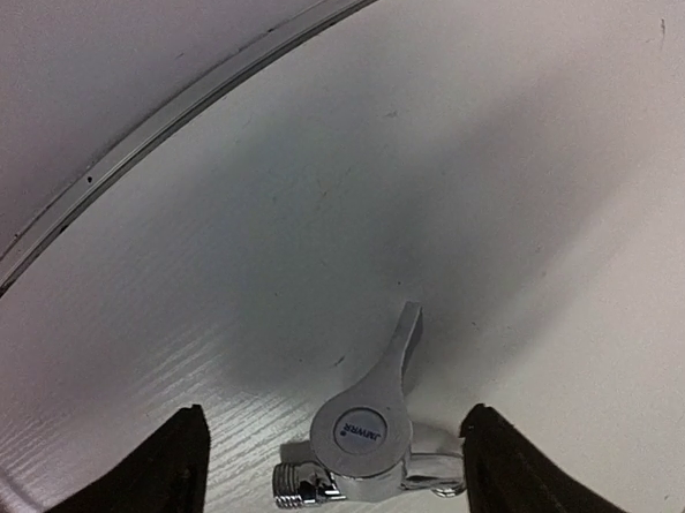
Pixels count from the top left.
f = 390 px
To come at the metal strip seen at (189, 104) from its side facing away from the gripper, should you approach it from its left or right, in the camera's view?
left
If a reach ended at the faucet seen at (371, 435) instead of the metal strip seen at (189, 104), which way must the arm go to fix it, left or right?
left
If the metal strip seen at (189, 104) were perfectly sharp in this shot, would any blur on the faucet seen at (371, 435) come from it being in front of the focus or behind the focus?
in front of the focus
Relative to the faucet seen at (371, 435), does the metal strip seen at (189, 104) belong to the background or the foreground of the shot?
the background
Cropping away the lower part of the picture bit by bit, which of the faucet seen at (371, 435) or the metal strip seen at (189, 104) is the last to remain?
the metal strip
